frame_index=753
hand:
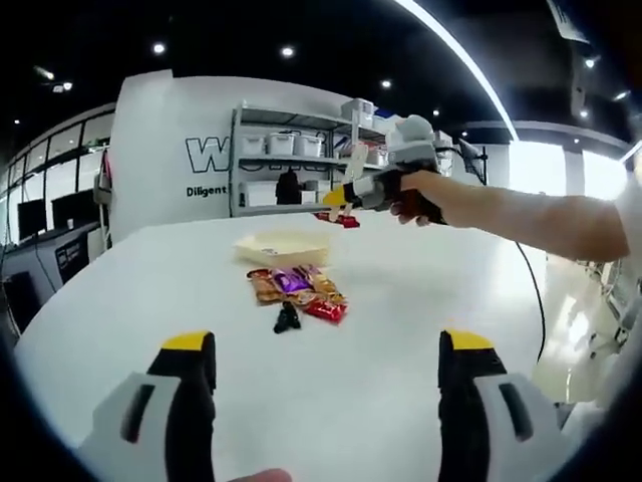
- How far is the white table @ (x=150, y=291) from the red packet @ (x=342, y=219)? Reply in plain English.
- approx 34.1 cm
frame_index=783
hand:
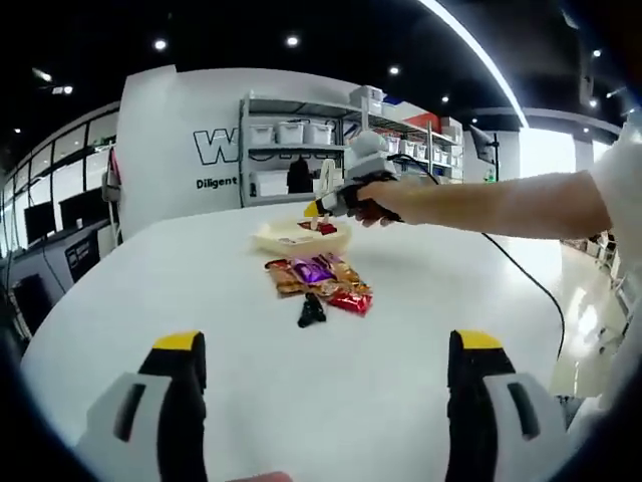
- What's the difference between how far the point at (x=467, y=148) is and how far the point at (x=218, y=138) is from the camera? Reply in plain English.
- 184.7 cm more distance.
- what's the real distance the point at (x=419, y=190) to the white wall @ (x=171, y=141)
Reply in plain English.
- It comes to 271.2 cm.
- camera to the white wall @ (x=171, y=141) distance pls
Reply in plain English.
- I'd say 179.4 cm.
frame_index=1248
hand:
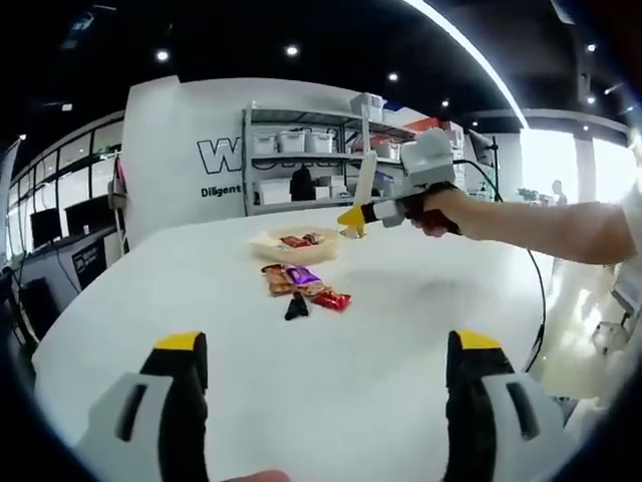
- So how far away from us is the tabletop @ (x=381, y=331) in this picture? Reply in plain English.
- The depth is 20.3 cm.
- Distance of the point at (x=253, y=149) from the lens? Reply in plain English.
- The camera is 196.4 cm from the point at (x=253, y=149).
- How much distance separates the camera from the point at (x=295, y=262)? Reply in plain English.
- About 39.1 cm.
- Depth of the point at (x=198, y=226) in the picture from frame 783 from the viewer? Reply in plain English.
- It's roughly 67.6 cm from the lens.
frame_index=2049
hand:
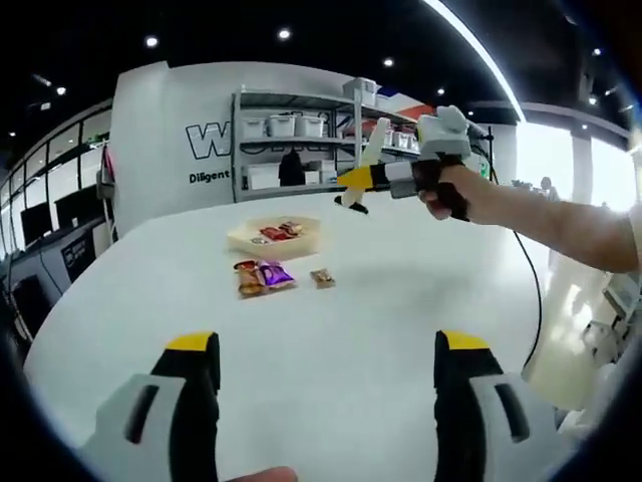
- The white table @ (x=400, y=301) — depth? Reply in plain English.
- The camera is 24.7 cm from the white table @ (x=400, y=301).
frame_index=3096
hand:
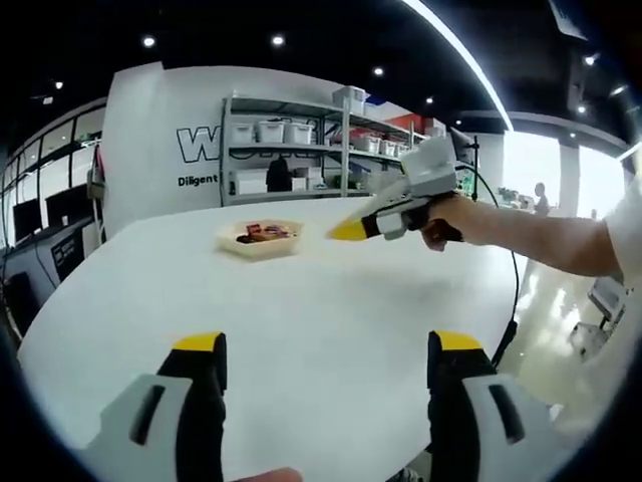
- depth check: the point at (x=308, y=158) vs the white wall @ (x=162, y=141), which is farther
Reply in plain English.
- Probably the point at (x=308, y=158).
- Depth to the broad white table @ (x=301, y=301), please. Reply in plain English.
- 26.5 cm.
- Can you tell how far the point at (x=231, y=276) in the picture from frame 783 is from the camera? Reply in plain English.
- 30.1 cm from the camera.
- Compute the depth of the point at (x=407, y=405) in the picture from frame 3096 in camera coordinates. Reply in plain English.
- Around 11.8 cm.
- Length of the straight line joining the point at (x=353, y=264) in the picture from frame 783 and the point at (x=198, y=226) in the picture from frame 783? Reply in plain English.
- 61.7 cm or so.
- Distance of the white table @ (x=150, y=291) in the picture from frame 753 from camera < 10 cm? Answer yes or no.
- no
